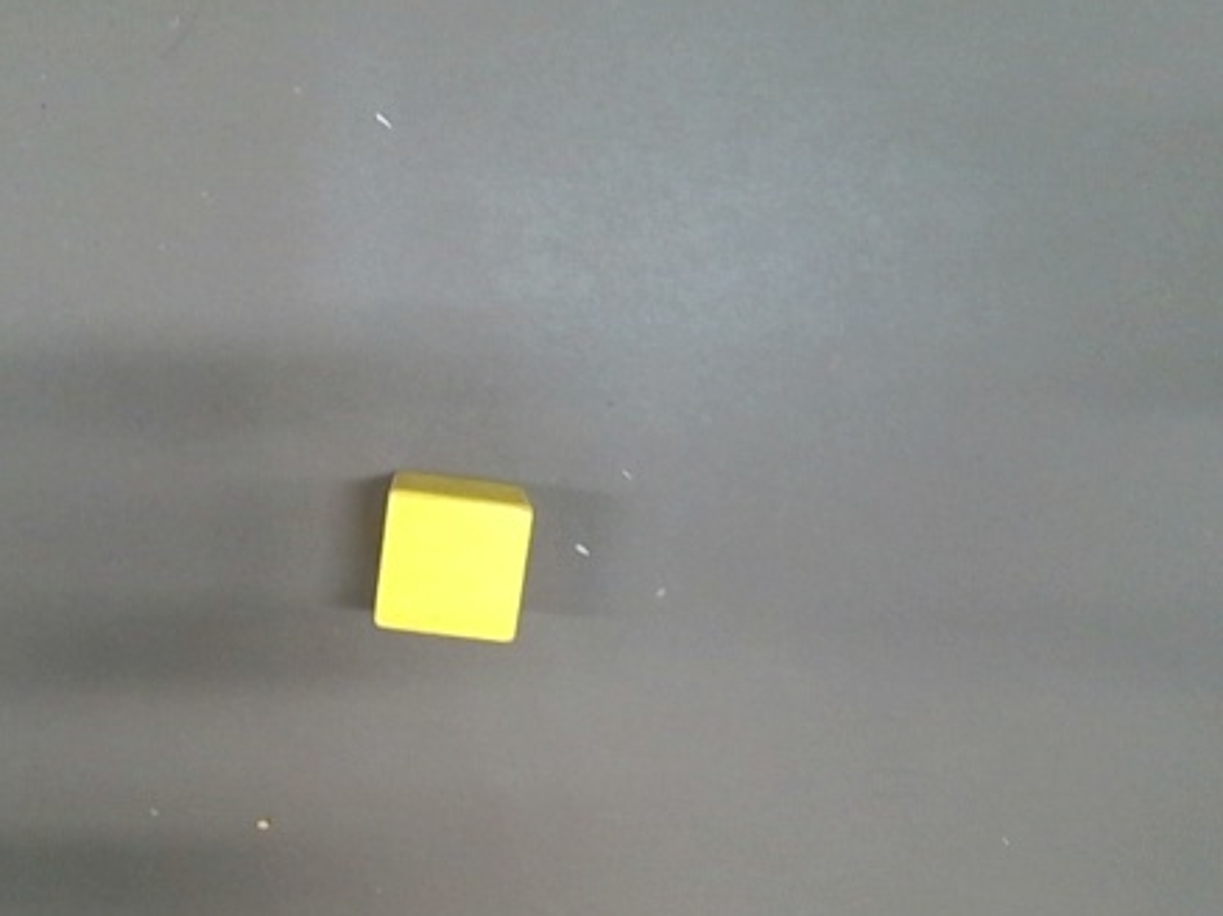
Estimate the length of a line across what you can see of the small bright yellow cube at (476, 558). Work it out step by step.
Real size ≈ 4.9 cm
Edges: (385, 548), (526, 565)
Size in pixels = √((526 - 385)² + (565 - 548)²) = 142 px
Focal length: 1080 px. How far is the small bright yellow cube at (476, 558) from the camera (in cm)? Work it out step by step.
Depth = focal length · real size / size in pixels = 1080 · 4.9 / 142 = 37.3 cm
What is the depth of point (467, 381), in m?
0.401
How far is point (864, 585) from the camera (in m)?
0.425
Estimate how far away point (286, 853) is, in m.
0.447
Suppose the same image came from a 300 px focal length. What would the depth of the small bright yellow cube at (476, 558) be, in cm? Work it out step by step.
Depth = focal length · real size / size in pixels = 300 · 4.9 / 142 = 10.4 cm
